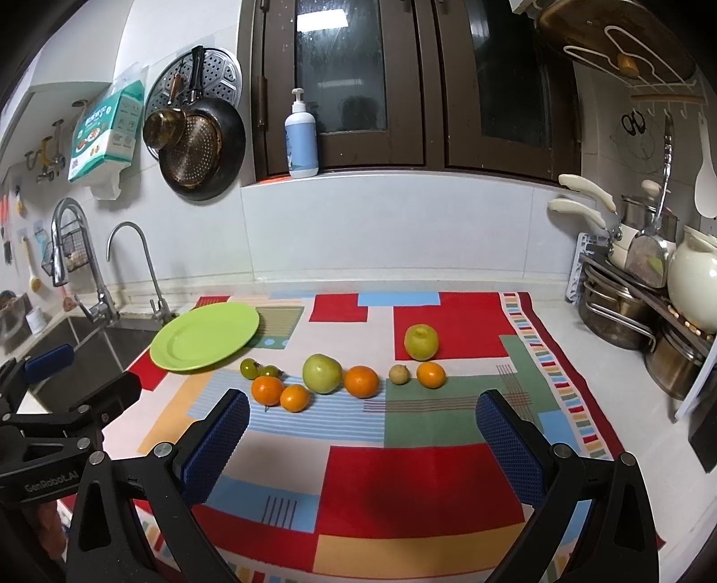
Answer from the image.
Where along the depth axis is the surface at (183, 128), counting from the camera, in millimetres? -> 372 millimetres
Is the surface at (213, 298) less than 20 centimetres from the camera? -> no
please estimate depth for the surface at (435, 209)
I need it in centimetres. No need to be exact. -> 49 centimetres
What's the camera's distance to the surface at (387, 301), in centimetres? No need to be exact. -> 53 centimetres
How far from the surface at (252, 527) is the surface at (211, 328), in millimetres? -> 392 millimetres
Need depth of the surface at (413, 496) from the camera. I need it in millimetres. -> 209 millimetres
